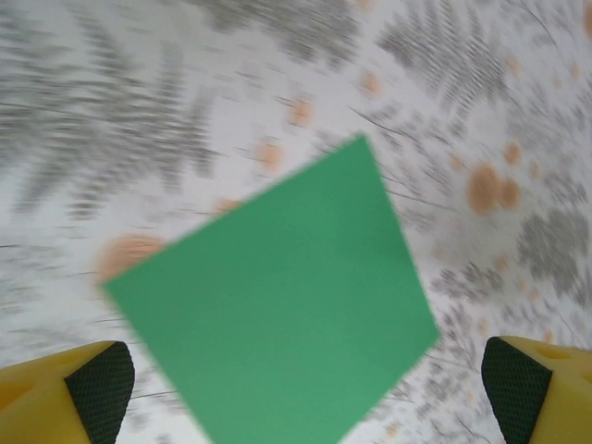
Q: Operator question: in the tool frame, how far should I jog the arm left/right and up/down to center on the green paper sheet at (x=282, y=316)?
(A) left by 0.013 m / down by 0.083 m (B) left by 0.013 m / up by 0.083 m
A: (A)
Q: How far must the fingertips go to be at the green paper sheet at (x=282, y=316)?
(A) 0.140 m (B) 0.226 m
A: (A)
